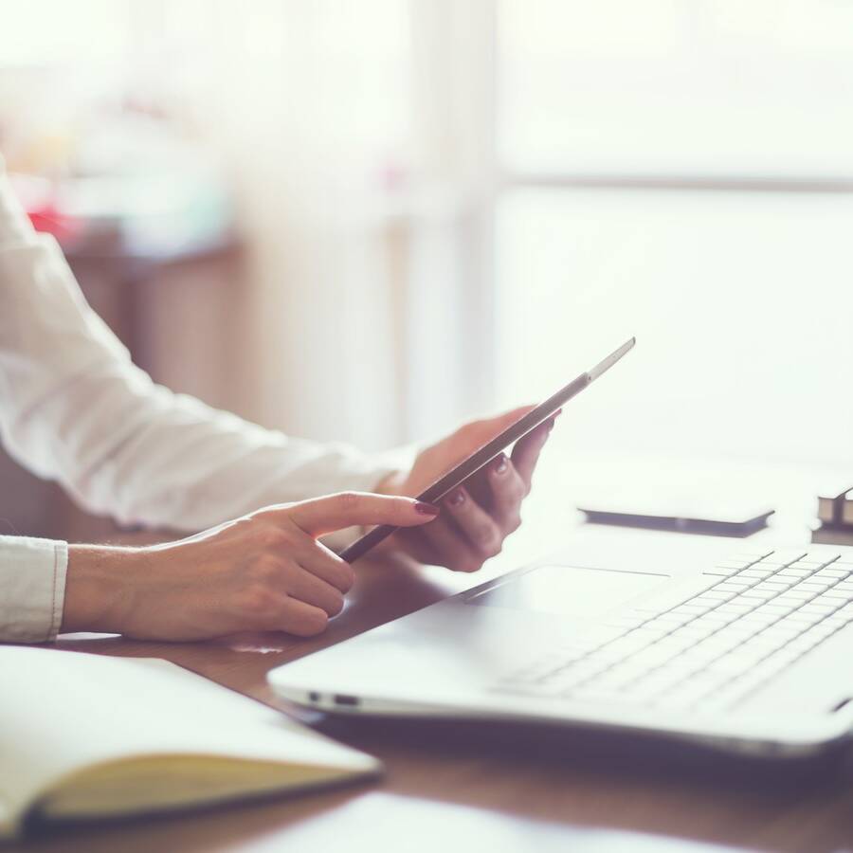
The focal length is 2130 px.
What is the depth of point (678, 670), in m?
0.859
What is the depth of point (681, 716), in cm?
81.3
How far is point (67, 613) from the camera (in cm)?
100.7
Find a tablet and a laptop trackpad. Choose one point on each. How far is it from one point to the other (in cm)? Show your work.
Tablet: at (488, 451), depth ≈ 99.8 cm
Laptop trackpad: at (570, 591), depth ≈ 100.9 cm
Offset in the image plane ≈ 7.7 cm
Depth offset = 100.9 − 99.8 = 1.1 cm
Total distance = √(offset in the image plane² + depth offset²) = √(7.7² + 1.1²) = 7.8 cm
